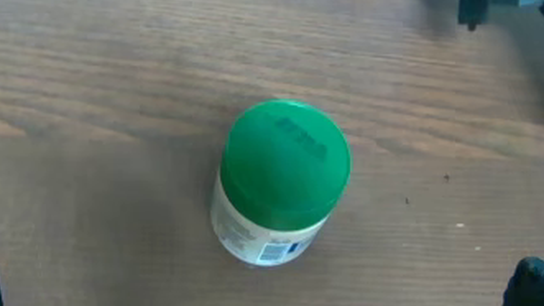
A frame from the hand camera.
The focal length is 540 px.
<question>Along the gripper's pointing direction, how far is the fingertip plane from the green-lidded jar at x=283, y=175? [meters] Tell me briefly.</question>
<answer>0.151 m more.</answer>
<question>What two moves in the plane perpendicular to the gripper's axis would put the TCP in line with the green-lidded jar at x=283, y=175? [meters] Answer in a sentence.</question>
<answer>Shift 0.017 m to the right and 0.079 m down.</answer>
